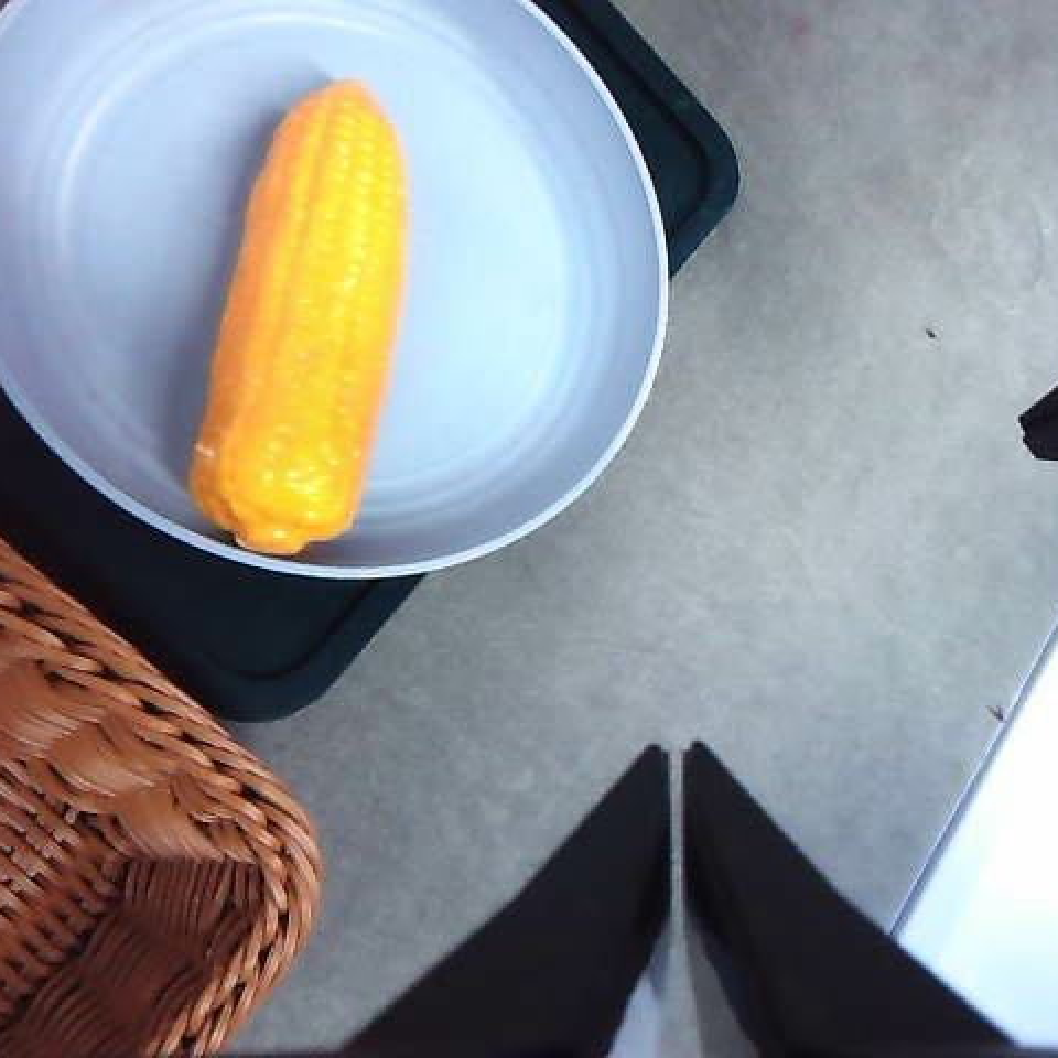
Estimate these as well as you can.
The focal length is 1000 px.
Prompt: Vertical direction only, in the image: which way is the yellow-orange corn at (x=300, y=364) from the plate at (x=120, y=120), up or down?
Response: down

Prompt: Which way, left or right, should the brown wicker basket at (x=139, y=869) be dragged across the image to reach the yellow-orange corn at (x=300, y=364)?
Response: right

Prompt: Direction check: does moving the plate at (x=120, y=120) to the yellow-orange corn at (x=300, y=364) mean going left or right in the image?
Response: right

Prompt: To move the plate at (x=120, y=120) onto the spot where the black tray at (x=256, y=640) is, which way and how far in camera left/right, up/down and forward/back? No need to be exact.
Response: 0.04 metres right / 0.15 metres down / 0.01 metres forward

Prompt: Down or up: in the picture, where is the plate at (x=120, y=120) compared with the brown wicker basket at (x=139, y=869)?
Response: up

